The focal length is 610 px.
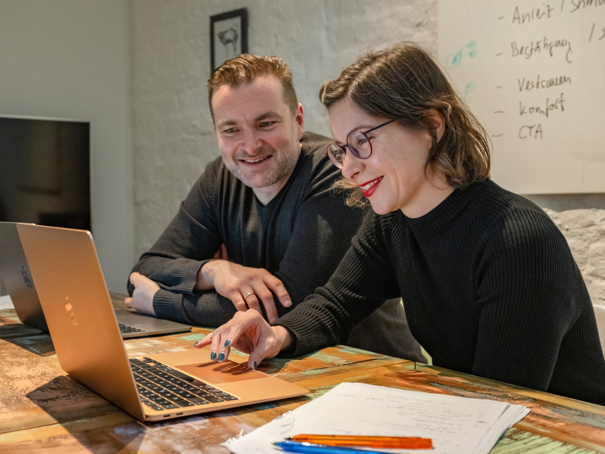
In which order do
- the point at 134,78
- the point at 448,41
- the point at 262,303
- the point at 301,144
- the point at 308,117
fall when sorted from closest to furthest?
the point at 262,303 < the point at 301,144 < the point at 448,41 < the point at 308,117 < the point at 134,78

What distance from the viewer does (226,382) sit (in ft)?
3.01

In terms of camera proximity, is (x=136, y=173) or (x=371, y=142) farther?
(x=136, y=173)

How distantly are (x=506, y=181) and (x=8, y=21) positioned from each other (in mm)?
3154

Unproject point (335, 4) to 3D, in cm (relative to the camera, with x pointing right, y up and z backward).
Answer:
(16, 108, -298)

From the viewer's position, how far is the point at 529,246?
3.27ft

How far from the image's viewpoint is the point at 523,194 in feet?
7.57

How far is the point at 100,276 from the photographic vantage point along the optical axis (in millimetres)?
697

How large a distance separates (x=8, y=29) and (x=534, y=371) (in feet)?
12.6

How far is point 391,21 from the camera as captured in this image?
2717 millimetres

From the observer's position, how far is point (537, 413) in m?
0.79

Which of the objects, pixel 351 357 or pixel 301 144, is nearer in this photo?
pixel 351 357

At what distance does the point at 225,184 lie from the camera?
1.87m

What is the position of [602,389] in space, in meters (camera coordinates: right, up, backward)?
(0.52, -0.28, -1.06)

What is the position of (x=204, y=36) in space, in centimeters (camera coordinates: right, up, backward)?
(-59, 115, -370)

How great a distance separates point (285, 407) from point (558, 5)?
191 cm

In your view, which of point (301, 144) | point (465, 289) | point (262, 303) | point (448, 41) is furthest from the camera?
point (448, 41)

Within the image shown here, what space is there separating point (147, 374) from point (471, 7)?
6.64 ft

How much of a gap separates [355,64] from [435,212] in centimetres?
33

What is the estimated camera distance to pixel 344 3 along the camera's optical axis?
2933 mm

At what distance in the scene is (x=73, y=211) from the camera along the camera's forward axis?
12.7 ft

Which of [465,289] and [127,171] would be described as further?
[127,171]

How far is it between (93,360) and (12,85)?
11.4 ft
